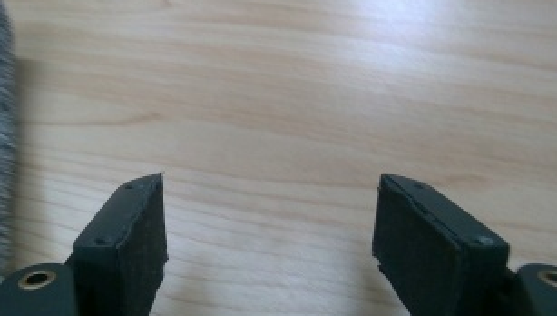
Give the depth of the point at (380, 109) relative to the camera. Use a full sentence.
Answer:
The point at (380, 109) sits 14.7 centimeters from the camera.
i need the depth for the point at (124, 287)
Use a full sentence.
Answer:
Looking through the camera, the point at (124, 287) is about 6.4 centimeters away.
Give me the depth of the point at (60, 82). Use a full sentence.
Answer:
In camera coordinates, the point at (60, 82) has a depth of 15.7 centimeters.
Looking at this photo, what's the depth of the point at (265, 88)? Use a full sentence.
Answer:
From the viewpoint of this photo, the point at (265, 88) is 15.4 centimeters away.
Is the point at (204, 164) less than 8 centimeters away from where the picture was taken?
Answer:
Nope
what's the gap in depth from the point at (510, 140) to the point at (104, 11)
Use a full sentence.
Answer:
How much farther the point at (104, 11) is than the point at (510, 140) from the camera: 4.0 centimeters.
